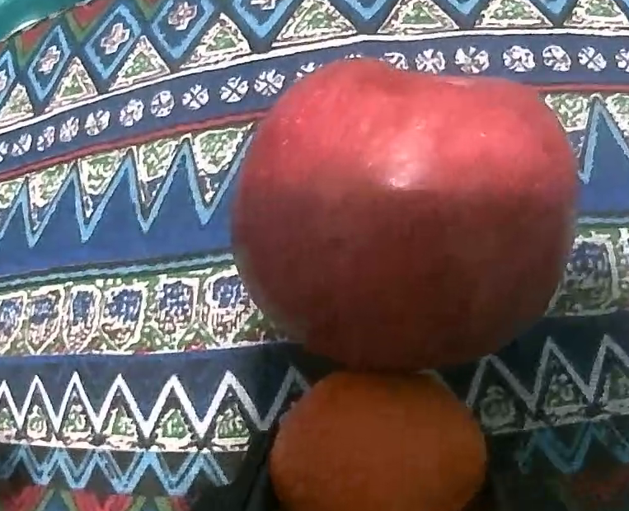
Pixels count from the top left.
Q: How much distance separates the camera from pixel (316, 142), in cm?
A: 8.8
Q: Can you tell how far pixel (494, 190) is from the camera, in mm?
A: 80
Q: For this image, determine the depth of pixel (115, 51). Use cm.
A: 19.4
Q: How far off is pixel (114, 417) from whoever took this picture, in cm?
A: 14.1
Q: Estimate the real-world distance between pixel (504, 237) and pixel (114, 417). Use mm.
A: 122
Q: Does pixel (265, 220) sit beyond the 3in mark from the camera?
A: yes
